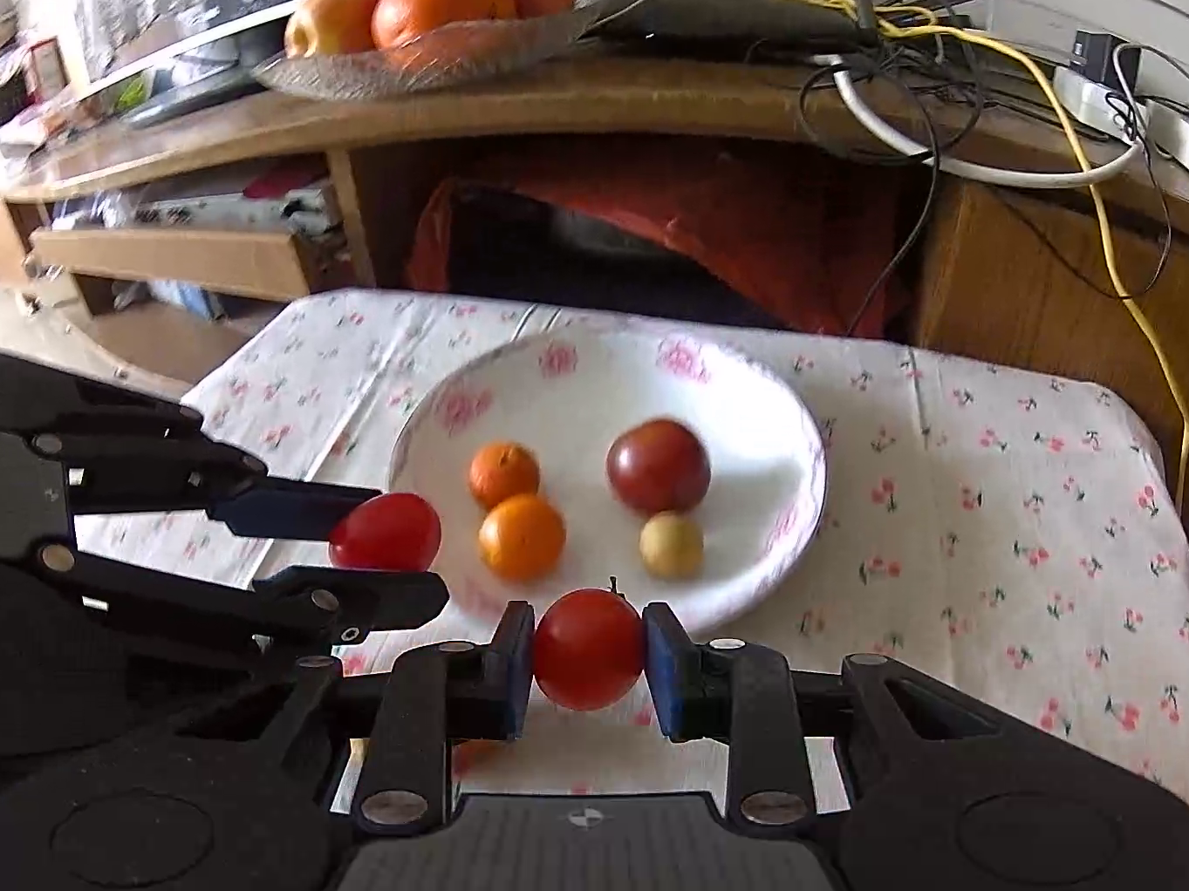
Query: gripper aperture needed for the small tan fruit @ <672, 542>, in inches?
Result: 0.9 in
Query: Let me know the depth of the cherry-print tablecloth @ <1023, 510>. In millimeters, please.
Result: 249 mm
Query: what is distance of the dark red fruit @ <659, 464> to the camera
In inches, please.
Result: 9.6 in
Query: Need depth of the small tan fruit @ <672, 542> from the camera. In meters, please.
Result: 0.232 m
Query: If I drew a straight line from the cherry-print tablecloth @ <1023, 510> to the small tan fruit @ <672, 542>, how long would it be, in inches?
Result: 6.7 in
